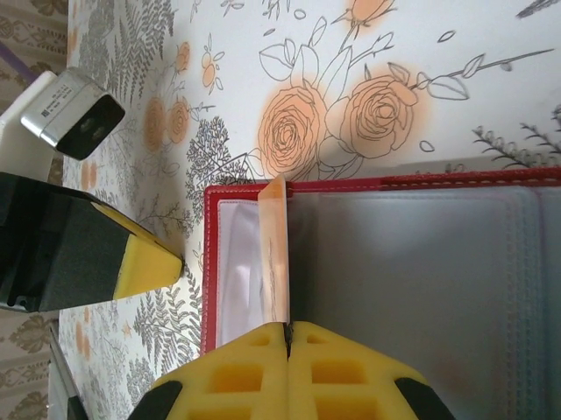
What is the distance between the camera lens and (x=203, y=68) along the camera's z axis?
0.633 ft

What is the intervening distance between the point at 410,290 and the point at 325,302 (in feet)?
0.11

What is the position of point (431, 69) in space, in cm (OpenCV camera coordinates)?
(4.2, -4.0, 9.6)

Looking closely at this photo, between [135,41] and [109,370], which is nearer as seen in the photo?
[135,41]

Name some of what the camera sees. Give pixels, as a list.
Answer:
- yellow credit card (276, 254)

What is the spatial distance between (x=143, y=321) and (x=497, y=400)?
244 millimetres

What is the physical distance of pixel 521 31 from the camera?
80 mm

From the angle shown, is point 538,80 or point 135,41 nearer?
point 538,80

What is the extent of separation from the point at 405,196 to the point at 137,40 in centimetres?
27.1

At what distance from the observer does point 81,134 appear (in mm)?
188

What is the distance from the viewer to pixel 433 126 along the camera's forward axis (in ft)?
0.31

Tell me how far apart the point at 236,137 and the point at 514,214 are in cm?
12.3

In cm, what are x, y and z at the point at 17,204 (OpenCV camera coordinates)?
(-12.5, -0.3, 16.0)

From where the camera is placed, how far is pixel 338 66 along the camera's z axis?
0.12m

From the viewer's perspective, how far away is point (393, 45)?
0.10 metres

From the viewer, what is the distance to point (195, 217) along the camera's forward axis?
200 mm

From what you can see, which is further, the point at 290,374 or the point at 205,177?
the point at 205,177

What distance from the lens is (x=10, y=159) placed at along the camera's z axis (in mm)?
177
